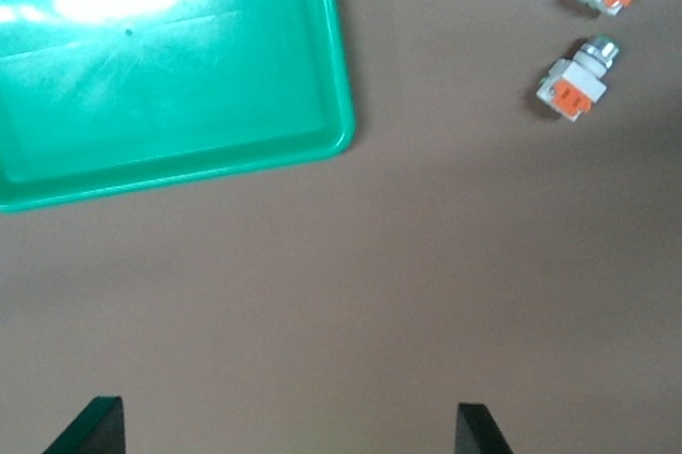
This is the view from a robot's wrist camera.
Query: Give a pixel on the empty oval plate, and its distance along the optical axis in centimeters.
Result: no empty oval plate in view
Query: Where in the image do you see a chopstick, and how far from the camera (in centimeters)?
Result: chopstick not visible
